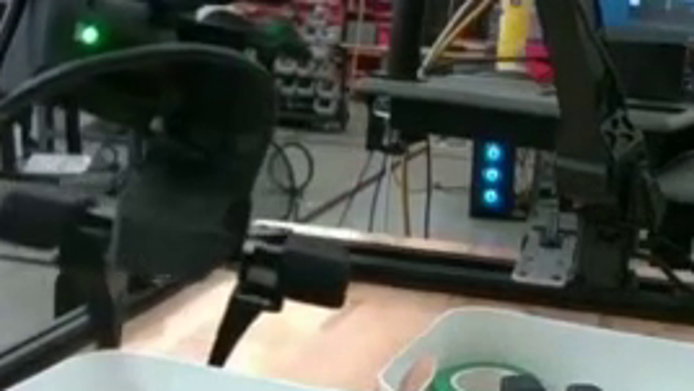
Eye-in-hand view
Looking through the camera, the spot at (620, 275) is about 27 inches away.
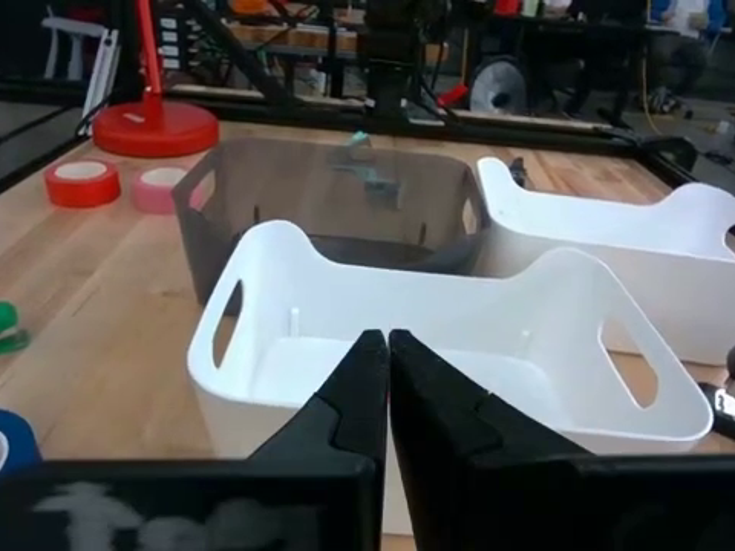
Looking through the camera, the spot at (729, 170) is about 139 inches away.
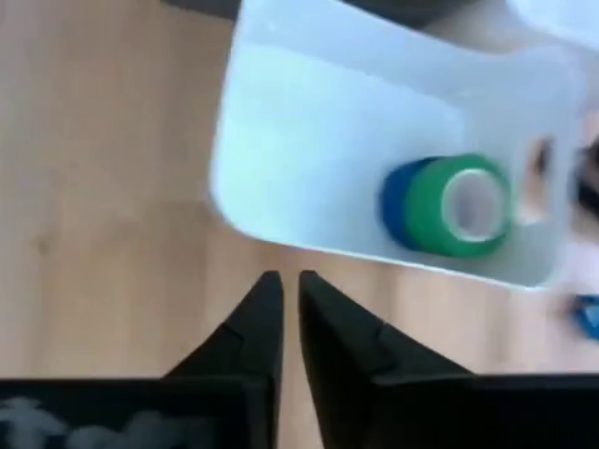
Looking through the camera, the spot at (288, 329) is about 10 inches away.
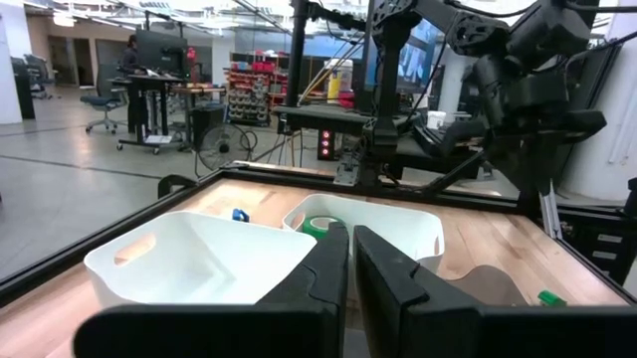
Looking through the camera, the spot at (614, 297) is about 16 inches away.
